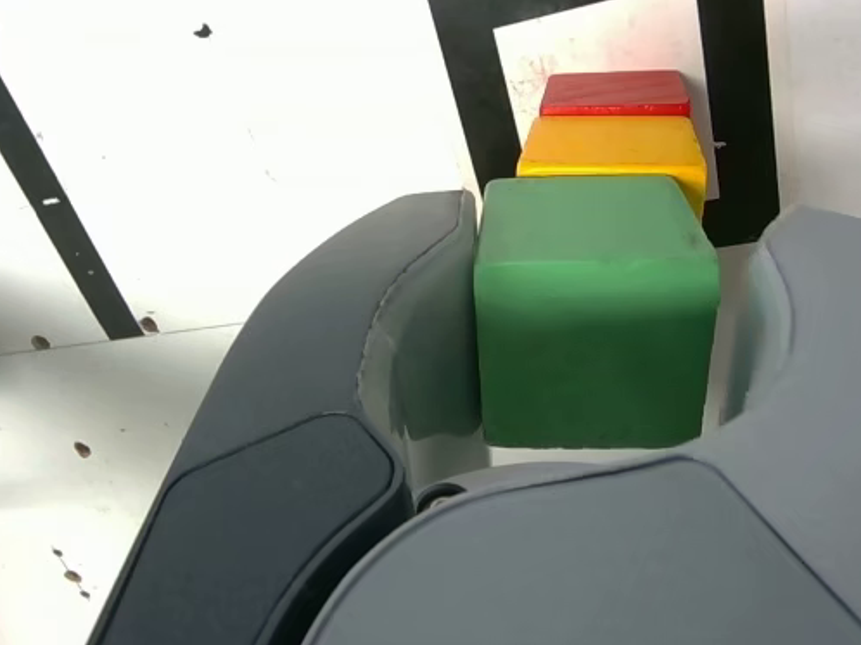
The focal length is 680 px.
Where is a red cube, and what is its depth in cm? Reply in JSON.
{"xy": [618, 95], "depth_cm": 18.6}
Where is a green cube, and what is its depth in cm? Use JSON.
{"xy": [592, 312], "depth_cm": 10.7}
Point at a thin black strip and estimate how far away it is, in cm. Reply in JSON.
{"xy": [23, 156], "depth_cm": 27.1}
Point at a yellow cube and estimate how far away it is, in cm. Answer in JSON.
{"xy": [611, 153], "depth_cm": 15.2}
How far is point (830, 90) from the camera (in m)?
0.20
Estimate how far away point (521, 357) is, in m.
0.11
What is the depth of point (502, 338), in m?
0.11
